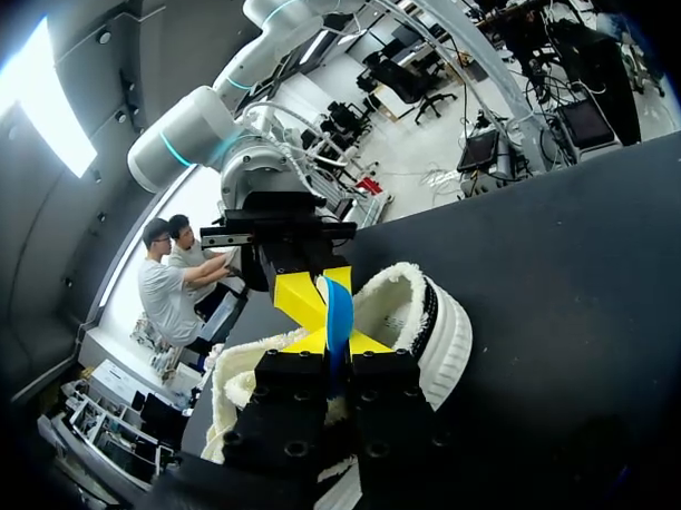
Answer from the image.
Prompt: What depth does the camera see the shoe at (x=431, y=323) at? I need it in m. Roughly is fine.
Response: 0.1 metres.

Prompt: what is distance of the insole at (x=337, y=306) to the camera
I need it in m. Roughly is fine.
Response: 0.1 metres.

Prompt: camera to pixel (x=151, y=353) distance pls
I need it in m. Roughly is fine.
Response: 3.1 metres.

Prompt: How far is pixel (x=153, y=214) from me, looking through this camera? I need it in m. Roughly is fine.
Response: 3.3 metres.

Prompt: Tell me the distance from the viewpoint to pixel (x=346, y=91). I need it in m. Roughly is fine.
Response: 4.9 metres.

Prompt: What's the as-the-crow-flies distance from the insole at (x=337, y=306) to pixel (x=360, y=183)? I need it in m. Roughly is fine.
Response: 2.2 metres.

